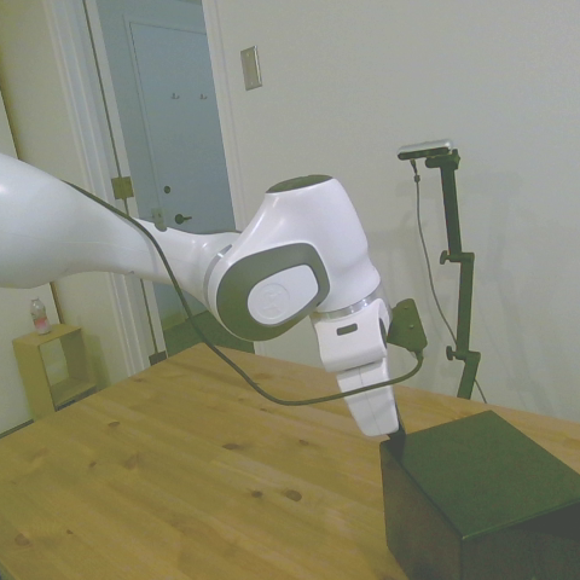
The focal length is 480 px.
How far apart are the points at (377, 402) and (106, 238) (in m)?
0.308
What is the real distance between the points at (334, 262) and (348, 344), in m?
0.080
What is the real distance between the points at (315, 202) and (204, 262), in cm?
13.3
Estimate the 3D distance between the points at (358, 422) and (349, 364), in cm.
6.2
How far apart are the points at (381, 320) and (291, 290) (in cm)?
10.4
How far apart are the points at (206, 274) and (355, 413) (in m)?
0.200
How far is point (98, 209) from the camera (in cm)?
45.1
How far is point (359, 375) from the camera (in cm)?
45.8
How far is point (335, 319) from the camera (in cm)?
48.5
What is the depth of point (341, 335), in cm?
47.2
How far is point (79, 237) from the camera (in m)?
0.412
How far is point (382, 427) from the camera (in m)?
0.465
